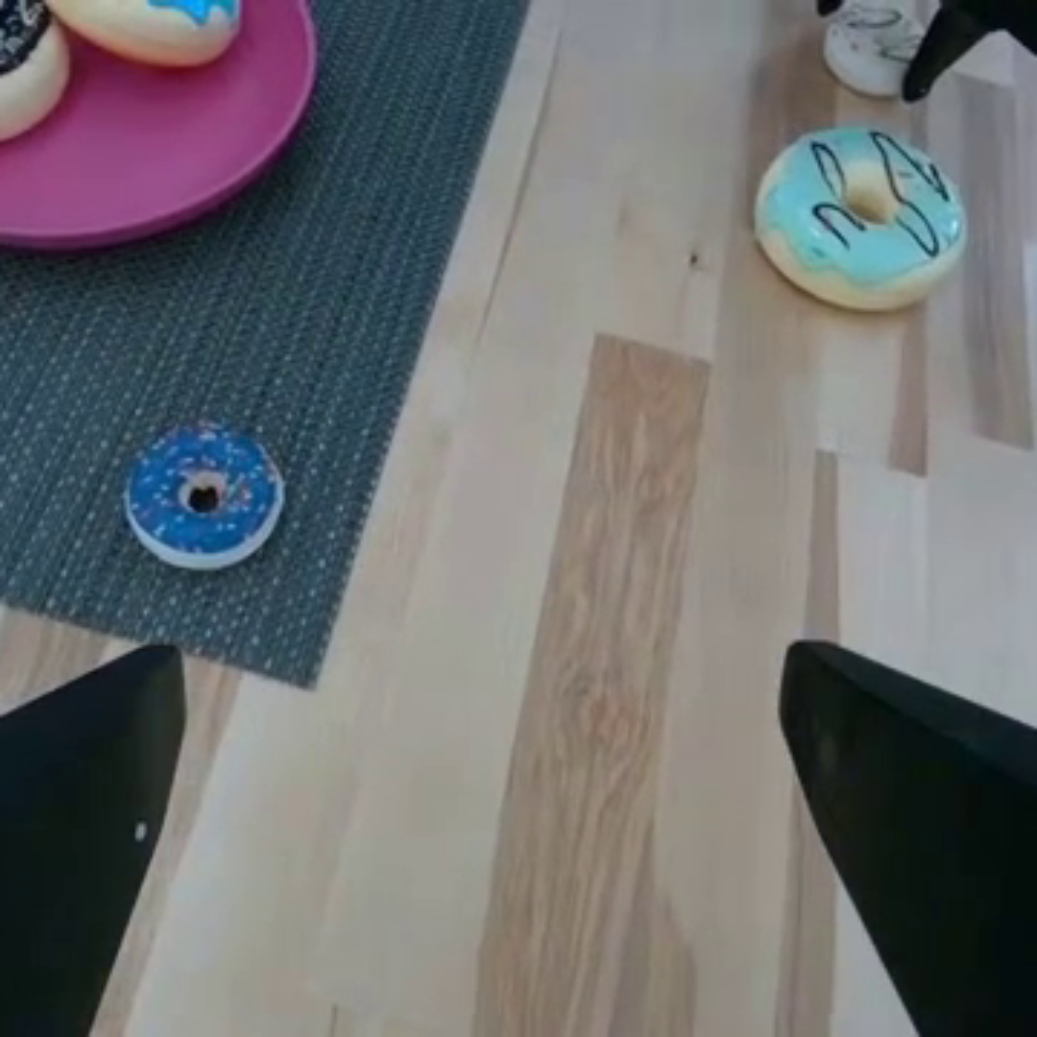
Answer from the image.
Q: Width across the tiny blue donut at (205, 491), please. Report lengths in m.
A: Something like 0.049 m.
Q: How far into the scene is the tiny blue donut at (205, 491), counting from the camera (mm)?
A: That's 307 mm.
